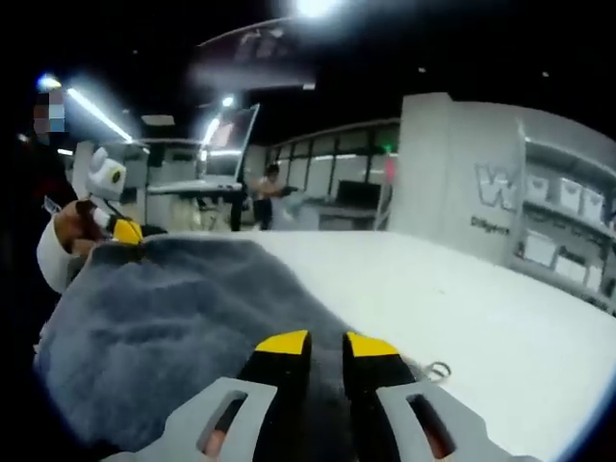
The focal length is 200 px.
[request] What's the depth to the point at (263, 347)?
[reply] 85 millimetres
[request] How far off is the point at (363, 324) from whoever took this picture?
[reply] 221 millimetres
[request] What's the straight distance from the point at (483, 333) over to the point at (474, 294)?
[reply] 172 millimetres
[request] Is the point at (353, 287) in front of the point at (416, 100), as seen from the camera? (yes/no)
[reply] yes
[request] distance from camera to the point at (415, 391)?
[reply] 52 millimetres
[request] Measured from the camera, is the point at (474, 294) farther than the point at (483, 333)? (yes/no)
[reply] yes
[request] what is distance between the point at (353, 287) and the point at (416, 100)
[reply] 3179 millimetres
